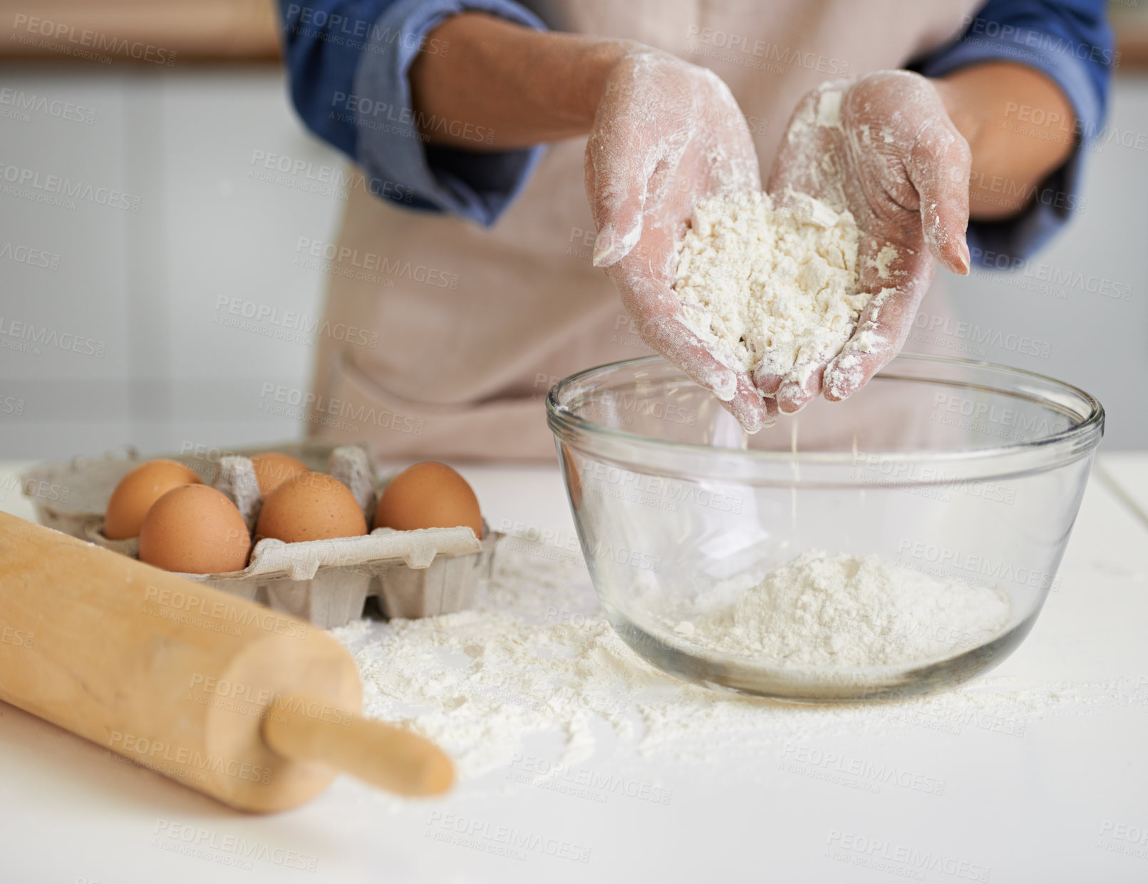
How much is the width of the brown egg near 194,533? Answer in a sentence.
I'd say 4.5 centimetres.
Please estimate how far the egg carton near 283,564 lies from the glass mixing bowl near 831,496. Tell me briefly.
~23.2 centimetres
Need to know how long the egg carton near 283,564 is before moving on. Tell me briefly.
Probably 20.4 centimetres.
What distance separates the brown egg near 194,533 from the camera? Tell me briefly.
Roughly 65.1 centimetres from the viewpoint.
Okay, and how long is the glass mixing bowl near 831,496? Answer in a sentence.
It measures roughly 20.4 centimetres.
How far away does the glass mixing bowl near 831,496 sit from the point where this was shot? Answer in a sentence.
I'd estimate 68.6 centimetres.
